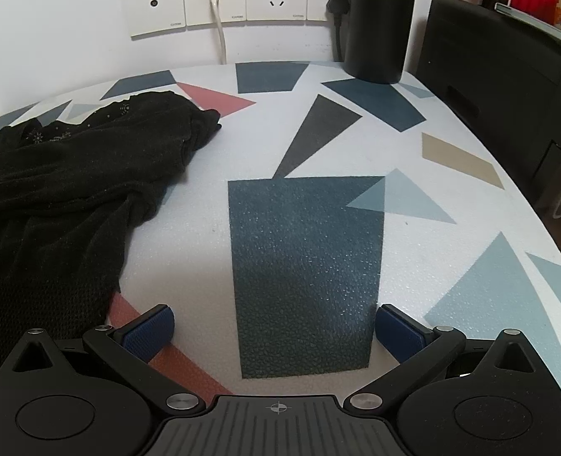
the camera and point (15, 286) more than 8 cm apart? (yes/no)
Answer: yes
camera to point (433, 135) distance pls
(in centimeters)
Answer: 28.5
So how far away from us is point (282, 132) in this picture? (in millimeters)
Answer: 272
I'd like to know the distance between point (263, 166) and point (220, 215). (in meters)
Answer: 0.058
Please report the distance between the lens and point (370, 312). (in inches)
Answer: 6.1
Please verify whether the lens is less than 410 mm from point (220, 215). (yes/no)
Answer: yes
